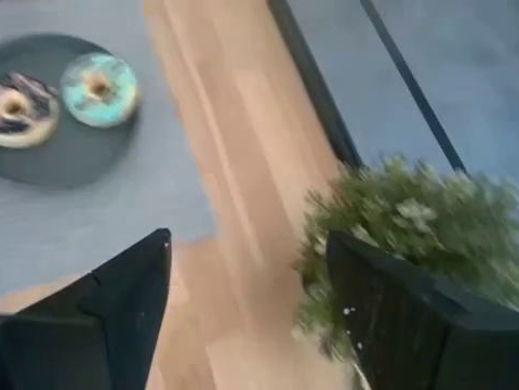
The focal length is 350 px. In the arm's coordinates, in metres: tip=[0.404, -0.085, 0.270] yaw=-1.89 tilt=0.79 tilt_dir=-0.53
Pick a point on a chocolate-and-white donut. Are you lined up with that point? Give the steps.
Chocolate-and-white donut: at (12, 108)
Going straight down, the gripper lands at: (167, 316)
Error right in the picture: about -0.178 m
Error up in the picture: about 0.199 m
Picture right, in the arm's axes = (cos(yaw), sin(yaw)) = (cos(-1.89), sin(-1.89)) = (-0.314, -0.949)
Picture up, in the arm's axes = (-sin(yaw), cos(yaw)) = (0.949, -0.314)
Move = error right * picture right + error up * picture up = -0.178 * (-0.314, -0.949) + 0.199 * (0.949, -0.314) = (0.245, 0.106) m
Target = tip + move = (0.404, -0.085) + (0.245, 0.106) = (0.649, 0.021) m
Length of the move = sqrt(0.245^2 + 0.106^2) = 0.267 m
Lined up (within 0.02 m)? 0.267 >= 0.02, so no
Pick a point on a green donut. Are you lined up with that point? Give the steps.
Green donut: at (98, 89)
Going straight down, the gripper lands at: (167, 316)
Error right in the picture: about -0.094 m
Error up in the picture: about 0.233 m
Picture right, in the arm's axes = (cos(yaw), sin(yaw)) = (cos(-1.89), sin(-1.89)) = (-0.314, -0.949)
Picture up, in the arm's axes = (-sin(yaw), cos(yaw)) = (0.949, -0.314)
Move = error right * picture right + error up * picture up = -0.094 * (-0.314, -0.949) + 0.233 * (0.949, -0.314) = (0.251, 0.016) m
Target = tip + move = (0.404, -0.085) + (0.251, 0.016) = (0.655, -0.069) m
Length of the move = sqrt(0.251^2 + 0.016^2) = 0.252 m
Lined up (within 0.02 m)? 0.252 >= 0.02, so no
